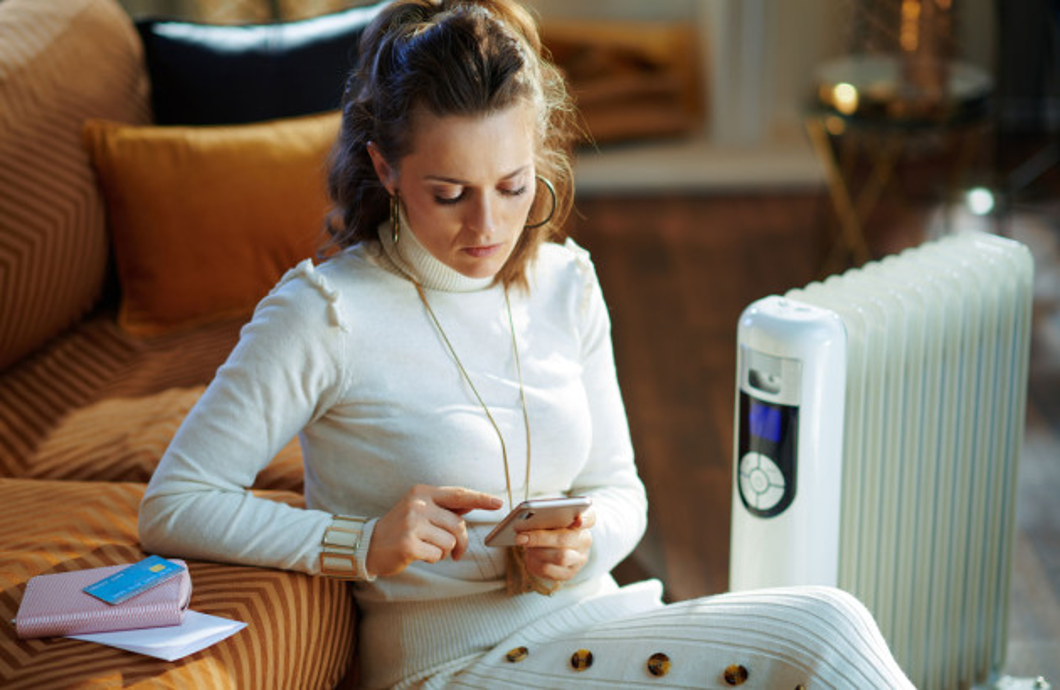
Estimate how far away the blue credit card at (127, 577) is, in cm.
279.4
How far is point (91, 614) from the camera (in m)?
2.765
